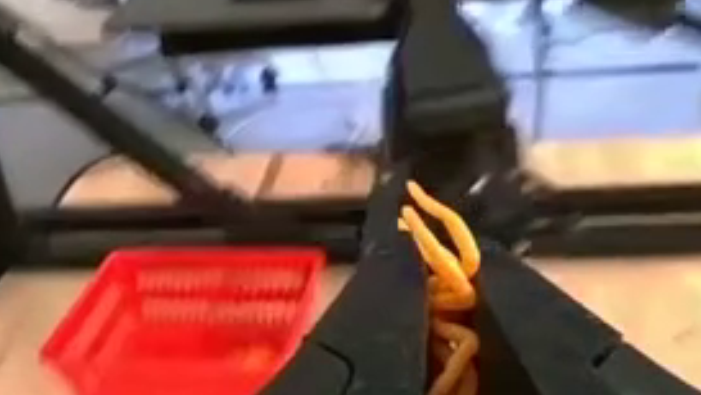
> The orange trinket located at (445, 278) or the spot at (314, 32): which one is nearer the camera? Answer in a sentence.
The orange trinket located at (445, 278) is nearer the lens.
> camera to the spot at (632, 252) longer than camera to the spot at (353, 70)?
no
> Which is nearer to the camera, would you say: the spot at (8, 257) or the spot at (401, 270)? Answer in a sentence.
The spot at (401, 270) is nearer the lens.
> Does the spot at (365, 119) fall at a range of less than 1200 mm from the camera?
no
